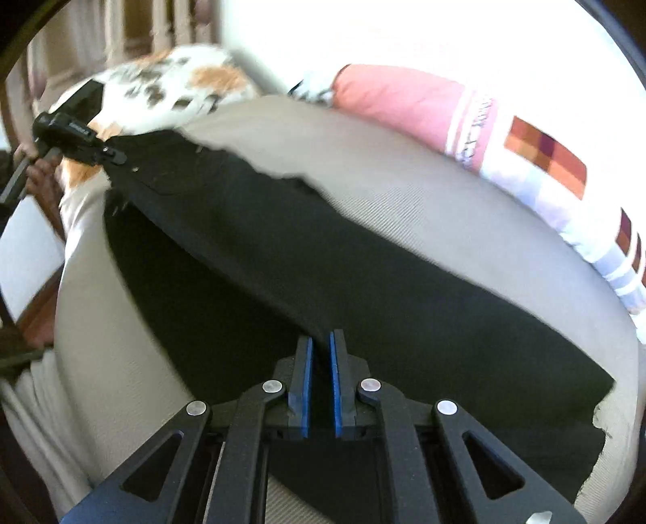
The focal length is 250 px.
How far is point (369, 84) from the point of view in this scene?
40.8 centimetres

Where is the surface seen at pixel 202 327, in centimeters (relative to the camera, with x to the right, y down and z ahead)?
(-9.3, 4.2, 17.6)

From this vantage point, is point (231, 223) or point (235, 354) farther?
point (231, 223)

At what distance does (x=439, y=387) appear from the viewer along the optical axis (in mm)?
141

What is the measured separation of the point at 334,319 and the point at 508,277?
225 millimetres

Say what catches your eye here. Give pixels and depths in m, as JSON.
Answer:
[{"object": "beige bed", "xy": [404, 194], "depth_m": 0.306}, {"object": "floral pillow", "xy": [170, 93], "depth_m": 0.421}]

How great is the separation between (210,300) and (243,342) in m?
0.048

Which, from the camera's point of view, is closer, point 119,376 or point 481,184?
point 119,376

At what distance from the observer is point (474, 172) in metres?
0.370

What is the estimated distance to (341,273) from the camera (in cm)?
18.8

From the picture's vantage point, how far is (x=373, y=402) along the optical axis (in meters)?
0.070

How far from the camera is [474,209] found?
302 mm

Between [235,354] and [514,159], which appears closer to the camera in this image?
[235,354]

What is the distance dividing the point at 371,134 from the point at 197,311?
42.5cm

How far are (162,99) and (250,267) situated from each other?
23.39 inches

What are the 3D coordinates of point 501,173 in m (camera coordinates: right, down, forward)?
(0.312, -0.174, 0.322)

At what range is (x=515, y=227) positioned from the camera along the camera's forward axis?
0.951 ft

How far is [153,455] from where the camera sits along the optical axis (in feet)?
0.139
